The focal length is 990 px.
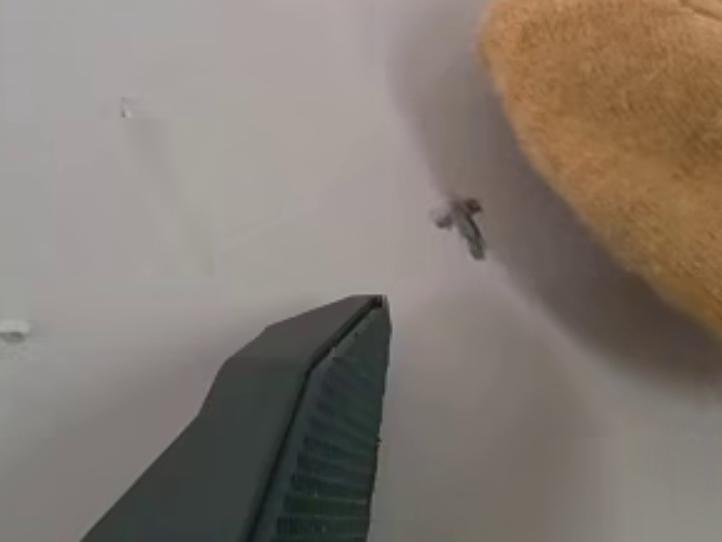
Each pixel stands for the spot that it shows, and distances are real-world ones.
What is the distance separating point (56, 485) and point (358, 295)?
3.5 centimetres

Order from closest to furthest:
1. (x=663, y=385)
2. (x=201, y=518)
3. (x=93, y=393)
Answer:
(x=201, y=518), (x=93, y=393), (x=663, y=385)

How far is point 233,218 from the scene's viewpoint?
0.107 m

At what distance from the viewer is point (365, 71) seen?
4.92 inches

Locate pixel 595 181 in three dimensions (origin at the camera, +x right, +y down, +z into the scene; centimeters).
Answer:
(3.0, -1.1, 12.2)

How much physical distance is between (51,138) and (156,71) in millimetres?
15

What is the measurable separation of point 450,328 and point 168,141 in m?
0.037

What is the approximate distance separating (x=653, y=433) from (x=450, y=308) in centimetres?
3.0

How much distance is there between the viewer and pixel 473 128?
128 mm

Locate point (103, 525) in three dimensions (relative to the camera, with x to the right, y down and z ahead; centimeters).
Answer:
(-1.8, 1.8, 7.3)

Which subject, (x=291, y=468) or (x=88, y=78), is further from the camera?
(x=88, y=78)

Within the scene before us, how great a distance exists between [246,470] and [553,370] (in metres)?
0.052

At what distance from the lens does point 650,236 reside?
0.393ft

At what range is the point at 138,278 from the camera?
0.100m

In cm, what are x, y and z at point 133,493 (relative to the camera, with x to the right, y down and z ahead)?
(-1.6, 1.6, 7.5)

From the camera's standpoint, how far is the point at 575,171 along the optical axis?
0.401 ft

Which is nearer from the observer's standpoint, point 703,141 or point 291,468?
point 291,468

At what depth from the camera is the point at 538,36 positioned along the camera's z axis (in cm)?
12.6

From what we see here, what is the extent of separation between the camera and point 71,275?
0.097 m

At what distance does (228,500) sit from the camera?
71 millimetres

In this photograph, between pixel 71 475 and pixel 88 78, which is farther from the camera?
pixel 88 78

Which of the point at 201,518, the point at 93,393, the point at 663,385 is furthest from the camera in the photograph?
the point at 663,385

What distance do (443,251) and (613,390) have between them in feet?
0.089
